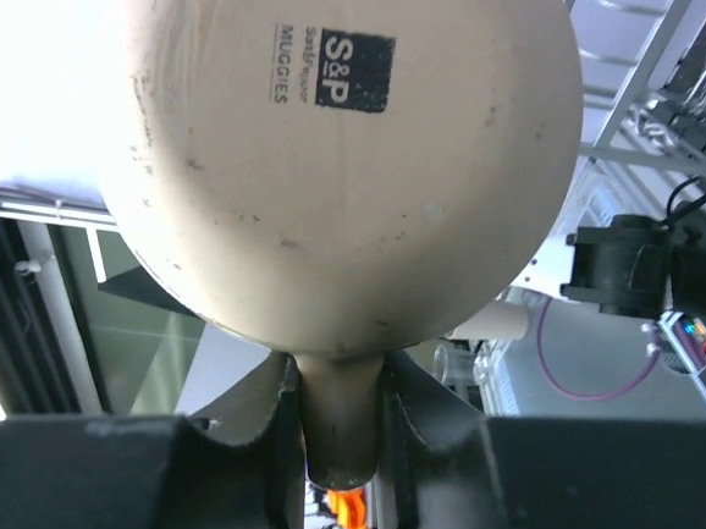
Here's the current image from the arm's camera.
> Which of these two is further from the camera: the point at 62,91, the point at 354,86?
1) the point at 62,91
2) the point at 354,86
1
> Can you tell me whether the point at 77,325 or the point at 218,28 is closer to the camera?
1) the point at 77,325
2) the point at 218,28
2
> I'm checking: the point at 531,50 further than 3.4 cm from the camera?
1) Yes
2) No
1
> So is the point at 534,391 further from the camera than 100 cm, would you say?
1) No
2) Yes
1
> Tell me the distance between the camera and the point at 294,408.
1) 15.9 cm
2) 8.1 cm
2
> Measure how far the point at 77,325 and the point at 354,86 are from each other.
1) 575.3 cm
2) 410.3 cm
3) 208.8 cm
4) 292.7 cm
2
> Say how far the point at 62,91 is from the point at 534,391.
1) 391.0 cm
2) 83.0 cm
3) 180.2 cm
2
